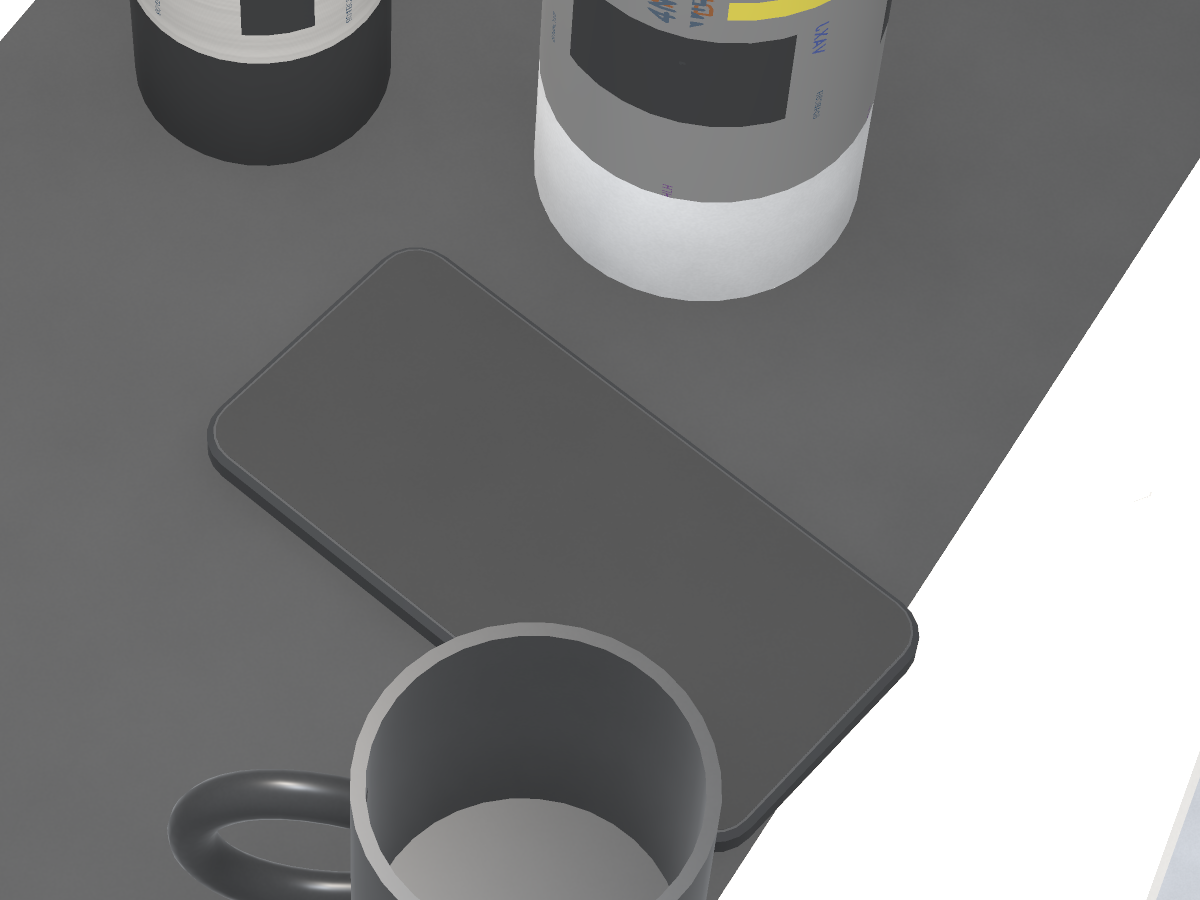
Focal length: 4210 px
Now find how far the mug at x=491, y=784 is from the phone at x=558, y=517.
69 millimetres.
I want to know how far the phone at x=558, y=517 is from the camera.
919 millimetres.
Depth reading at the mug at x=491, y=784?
881 millimetres.
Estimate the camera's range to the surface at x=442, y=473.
924 millimetres.
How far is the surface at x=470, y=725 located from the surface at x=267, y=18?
173 millimetres.
